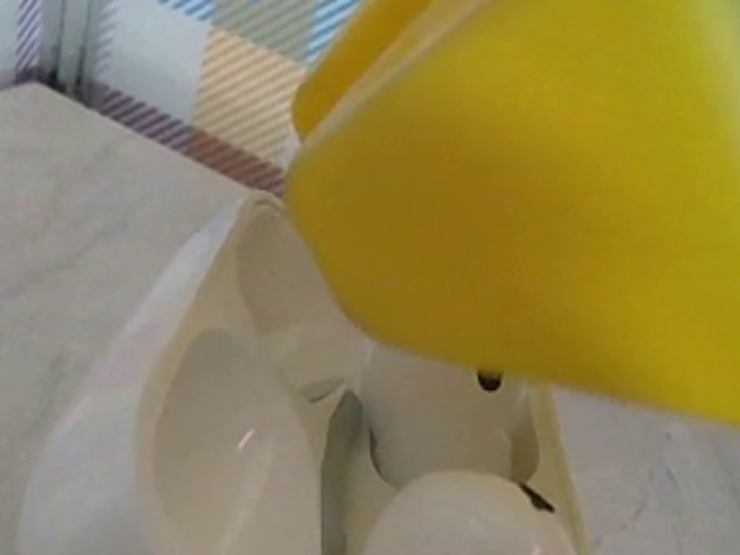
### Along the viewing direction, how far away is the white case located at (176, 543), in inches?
About 2.1 inches.

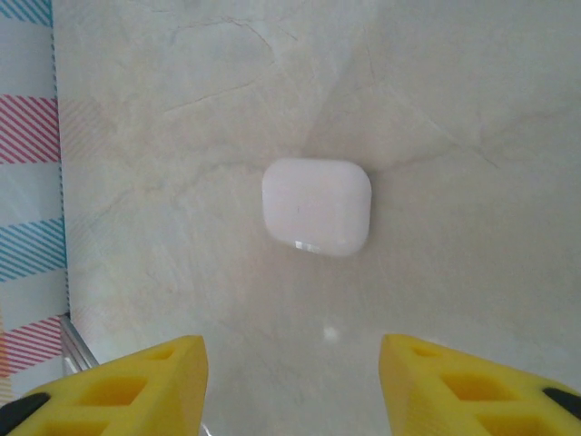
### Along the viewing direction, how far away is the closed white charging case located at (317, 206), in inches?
About 6.3 inches.

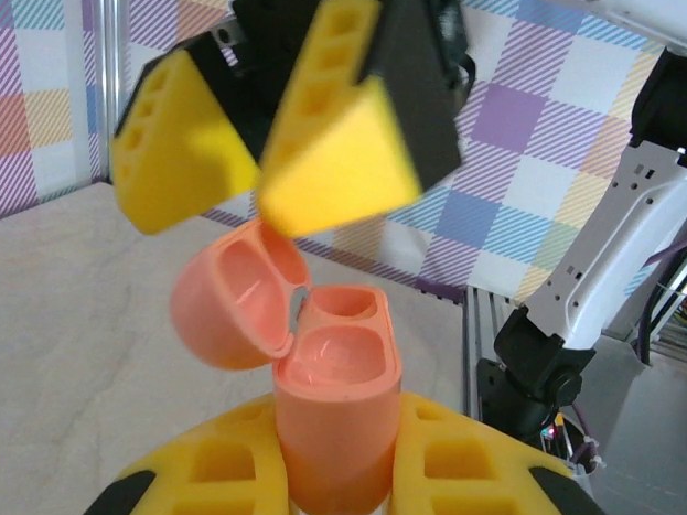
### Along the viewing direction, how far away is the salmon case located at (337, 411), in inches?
About 2.4 inches.

